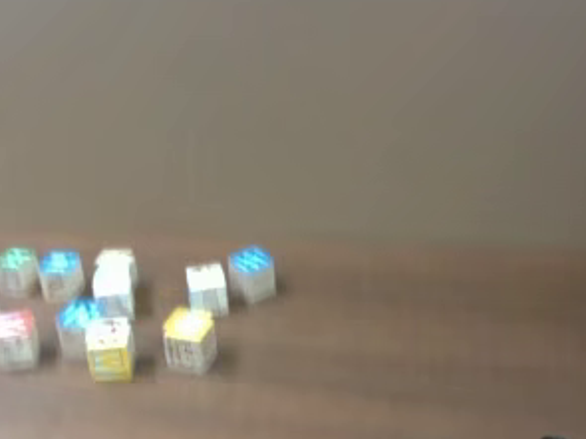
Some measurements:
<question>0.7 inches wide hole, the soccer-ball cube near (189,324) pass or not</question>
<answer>no</answer>
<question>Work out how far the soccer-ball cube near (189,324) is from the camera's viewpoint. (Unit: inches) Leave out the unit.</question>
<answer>18.7</answer>
